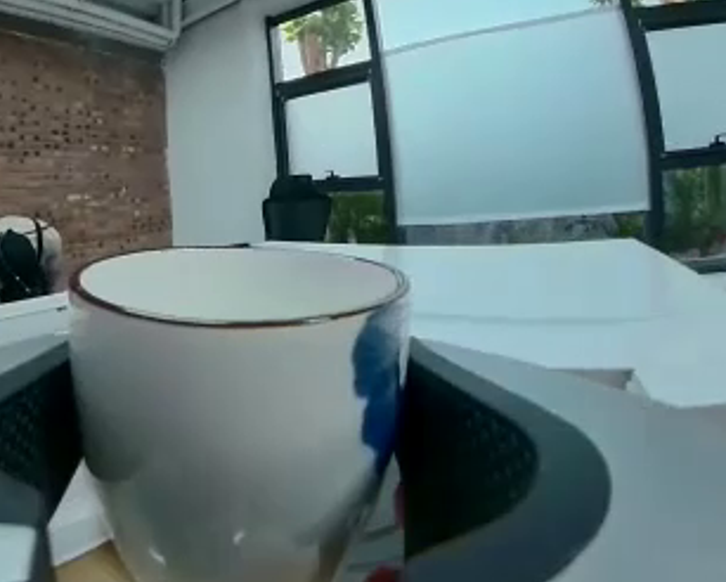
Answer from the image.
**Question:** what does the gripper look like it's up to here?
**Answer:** It seems to be gripping a cup, or about to, between its two jaws.

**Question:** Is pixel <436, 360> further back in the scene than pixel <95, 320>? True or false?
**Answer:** true

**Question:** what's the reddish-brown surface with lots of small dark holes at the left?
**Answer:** a brick wall

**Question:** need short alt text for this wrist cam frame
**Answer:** A white cup with a dark rim and a blue mark between gripper jaws, in a bright room with a brick wall and windows.

